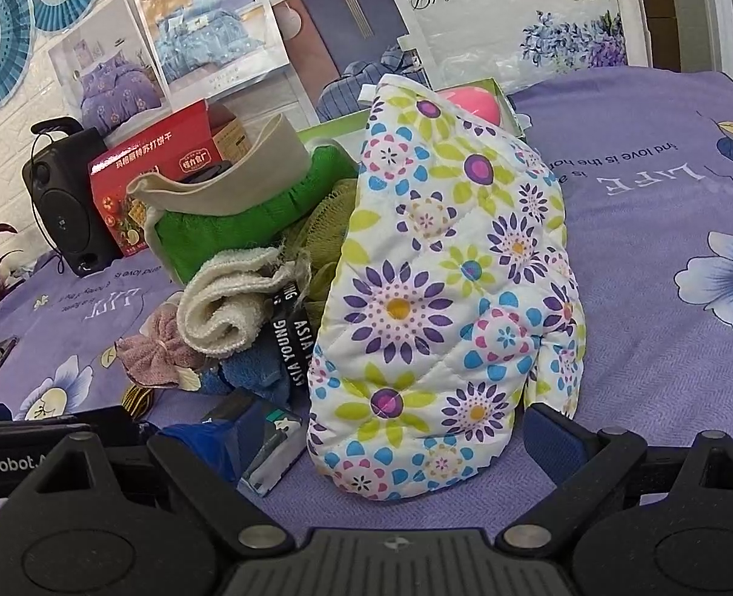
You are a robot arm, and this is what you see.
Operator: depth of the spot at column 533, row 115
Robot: Approximately 50.9 centimetres.
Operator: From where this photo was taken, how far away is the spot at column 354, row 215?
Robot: Approximately 17.8 centimetres.
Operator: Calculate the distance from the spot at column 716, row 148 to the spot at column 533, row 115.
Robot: Approximately 23.9 centimetres.
